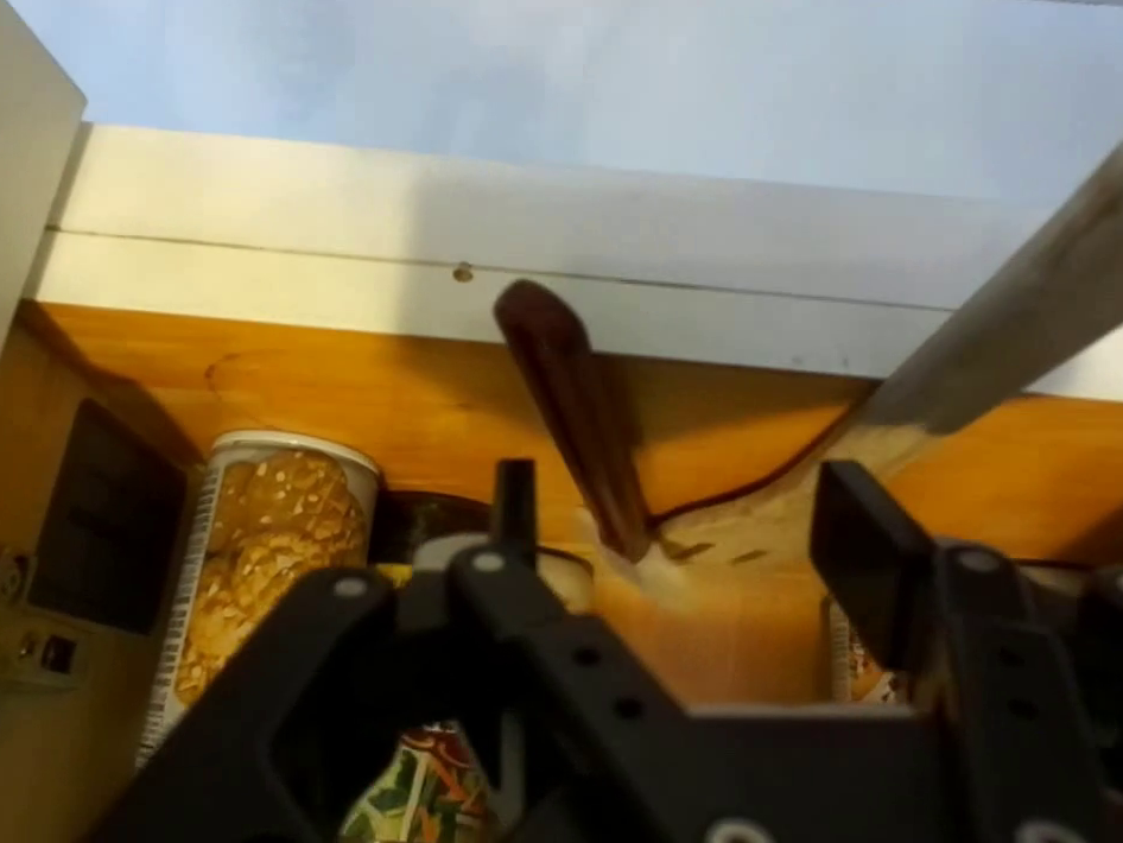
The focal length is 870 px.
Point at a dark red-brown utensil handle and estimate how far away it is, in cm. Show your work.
Location: (579, 429)
Edges: (549, 433), (614, 402)
Apparent size = sqrt((614 - 549)^2 + (433 - 402)^2) = 72 px
Real size ≈ 1.7 cm
Depth = focal length * real size / apparent size = 870 * 1.7 / 72 = 20.5 cm
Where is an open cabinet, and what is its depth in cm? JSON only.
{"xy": [283, 357], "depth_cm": 20.5}
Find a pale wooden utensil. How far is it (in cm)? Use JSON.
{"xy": [1042, 274], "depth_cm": 14.1}
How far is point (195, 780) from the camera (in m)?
0.084
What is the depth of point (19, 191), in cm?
18.0
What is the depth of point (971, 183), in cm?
54.3
